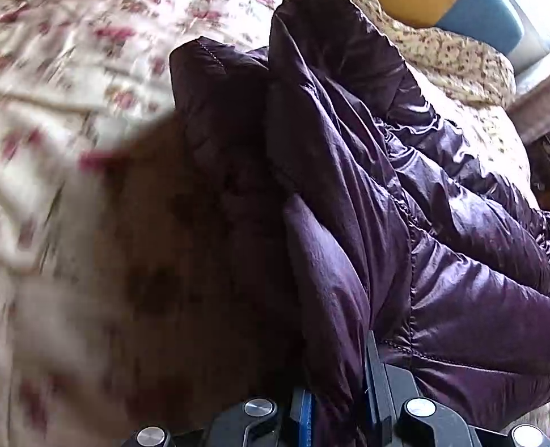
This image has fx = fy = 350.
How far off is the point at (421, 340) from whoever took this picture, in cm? 13.5
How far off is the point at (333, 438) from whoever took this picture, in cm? 8.2
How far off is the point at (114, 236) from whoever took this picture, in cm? 14.9
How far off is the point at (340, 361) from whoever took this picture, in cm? 8.8
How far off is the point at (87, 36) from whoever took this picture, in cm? 19.7
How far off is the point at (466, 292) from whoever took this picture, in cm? 15.1
